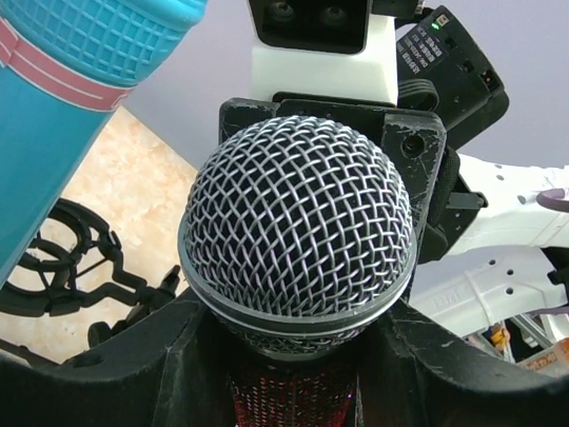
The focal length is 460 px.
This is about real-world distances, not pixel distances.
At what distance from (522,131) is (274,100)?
1.983 feet

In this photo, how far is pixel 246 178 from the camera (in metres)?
0.083

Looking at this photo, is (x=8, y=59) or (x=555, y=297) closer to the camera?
(x=8, y=59)

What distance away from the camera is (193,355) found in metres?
0.078

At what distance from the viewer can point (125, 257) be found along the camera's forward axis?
54.7 cm

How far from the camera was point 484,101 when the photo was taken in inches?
9.25

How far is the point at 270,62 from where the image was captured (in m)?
0.178

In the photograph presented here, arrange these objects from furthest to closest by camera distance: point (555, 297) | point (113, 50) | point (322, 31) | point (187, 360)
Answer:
point (555, 297) > point (322, 31) > point (113, 50) > point (187, 360)

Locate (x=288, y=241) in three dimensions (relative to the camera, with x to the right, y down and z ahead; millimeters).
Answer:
(1, 5, 79)

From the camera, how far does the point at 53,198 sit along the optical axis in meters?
0.133

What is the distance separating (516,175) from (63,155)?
0.327 metres

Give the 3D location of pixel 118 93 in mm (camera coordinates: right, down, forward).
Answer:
(-42, -30, 115)

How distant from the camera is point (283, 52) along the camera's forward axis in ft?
0.573

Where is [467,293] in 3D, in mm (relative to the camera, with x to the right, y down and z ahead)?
(187, 82, 461)

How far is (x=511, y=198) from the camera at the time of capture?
0.324m

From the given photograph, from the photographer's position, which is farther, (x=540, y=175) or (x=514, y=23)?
(x=514, y=23)

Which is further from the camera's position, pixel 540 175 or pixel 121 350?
pixel 540 175

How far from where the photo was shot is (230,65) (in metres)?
0.727

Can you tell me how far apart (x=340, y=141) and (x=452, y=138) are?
20.1cm

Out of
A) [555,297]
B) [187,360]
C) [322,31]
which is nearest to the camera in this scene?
[187,360]

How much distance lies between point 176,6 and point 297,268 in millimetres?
66

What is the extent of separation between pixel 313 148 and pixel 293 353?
4.1 cm
